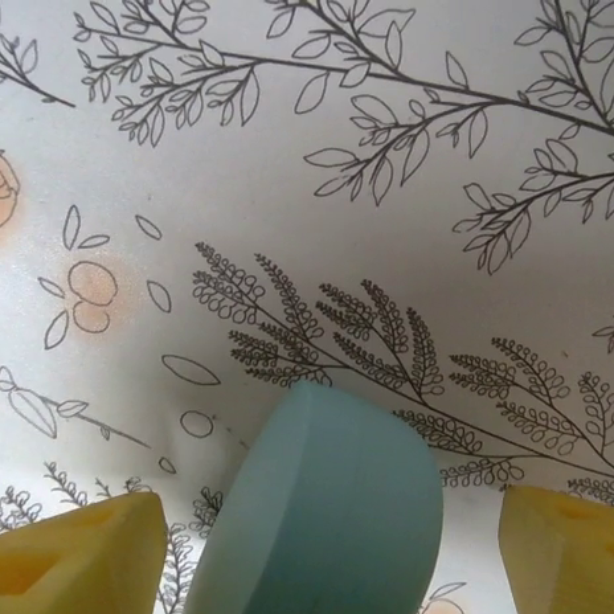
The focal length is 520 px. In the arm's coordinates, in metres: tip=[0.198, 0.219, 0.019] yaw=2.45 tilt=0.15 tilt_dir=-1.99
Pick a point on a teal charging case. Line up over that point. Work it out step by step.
Teal charging case: pixel (326, 523)
Spot straight below the gripper: (333, 514)
Error right in the image ≈ 0.000 m
Error up in the image ≈ 0.014 m
Image right, in the arm's axes = (cos(yaw), sin(yaw)) = (cos(2.45), sin(2.45)) = (-0.770, 0.638)
Image up, in the arm's axes = (-sin(yaw), cos(yaw)) = (-0.638, -0.770)
Move = error right × image right + error up × image up = 0.000 × (-0.770, 0.638) + 0.014 × (-0.638, -0.770) = (-0.009, -0.011) m
Target = tip + move = (0.198, 0.219) + (-0.009, -0.011) = (0.189, 0.208) m
Length of the move = √((-0.009)² + (-0.011)²) = 0.014 m
Already lined up (within 0.02 m)? 0.014 < 0.02, so yes
